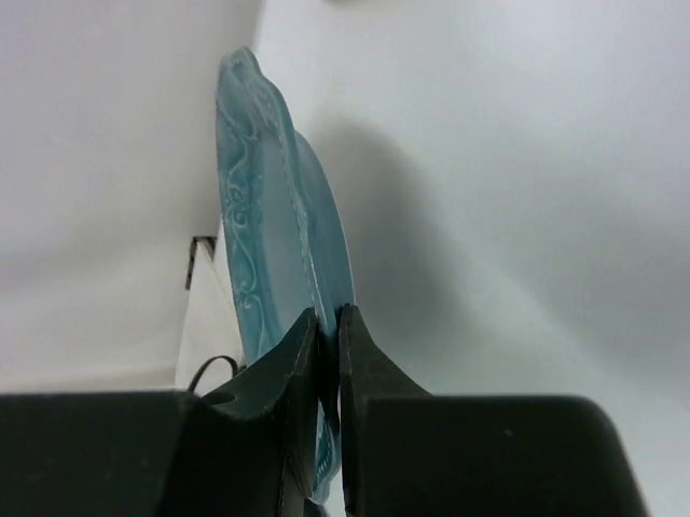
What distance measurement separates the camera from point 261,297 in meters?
0.20

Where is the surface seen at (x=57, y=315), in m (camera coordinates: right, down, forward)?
(-0.369, 0.068, 0.538)

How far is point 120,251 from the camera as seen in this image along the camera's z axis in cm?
52.4

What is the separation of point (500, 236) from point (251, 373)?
133mm

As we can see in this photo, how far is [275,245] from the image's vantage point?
0.624 feet

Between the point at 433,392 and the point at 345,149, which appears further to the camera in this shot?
the point at 345,149

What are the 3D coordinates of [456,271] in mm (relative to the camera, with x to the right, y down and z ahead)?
(52, 5, 204)

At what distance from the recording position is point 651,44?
0.13 meters

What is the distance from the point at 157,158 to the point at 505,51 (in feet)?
1.34

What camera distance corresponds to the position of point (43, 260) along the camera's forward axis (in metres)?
0.49

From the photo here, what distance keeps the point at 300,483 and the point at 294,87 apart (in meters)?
0.33

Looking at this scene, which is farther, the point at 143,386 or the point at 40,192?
the point at 143,386

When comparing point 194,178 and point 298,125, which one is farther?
point 194,178

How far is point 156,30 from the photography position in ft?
1.32

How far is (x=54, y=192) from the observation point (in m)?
0.45

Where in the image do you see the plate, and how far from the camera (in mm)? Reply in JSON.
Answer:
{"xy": [259, 215], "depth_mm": 198}

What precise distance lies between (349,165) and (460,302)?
12.2cm

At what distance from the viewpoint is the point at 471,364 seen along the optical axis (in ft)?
0.65
